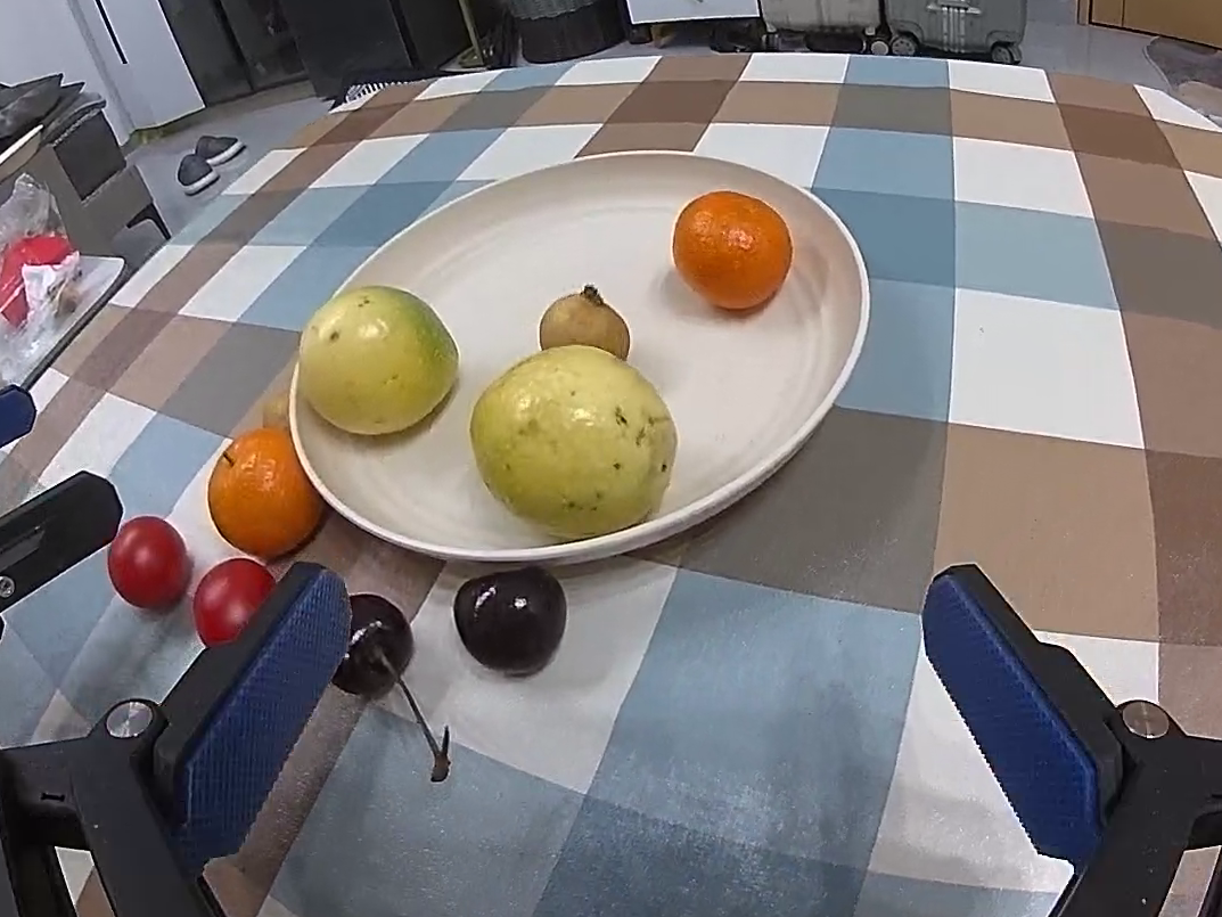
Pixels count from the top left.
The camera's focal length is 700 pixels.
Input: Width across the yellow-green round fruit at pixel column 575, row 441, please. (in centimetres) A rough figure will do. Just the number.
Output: 6
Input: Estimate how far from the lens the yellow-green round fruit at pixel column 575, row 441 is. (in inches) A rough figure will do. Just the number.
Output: 7
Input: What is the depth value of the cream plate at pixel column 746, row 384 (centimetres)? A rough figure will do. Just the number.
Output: 26
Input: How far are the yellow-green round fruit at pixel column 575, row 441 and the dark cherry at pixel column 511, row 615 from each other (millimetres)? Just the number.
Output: 52
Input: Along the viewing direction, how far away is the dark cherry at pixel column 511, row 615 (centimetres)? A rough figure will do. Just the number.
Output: 18
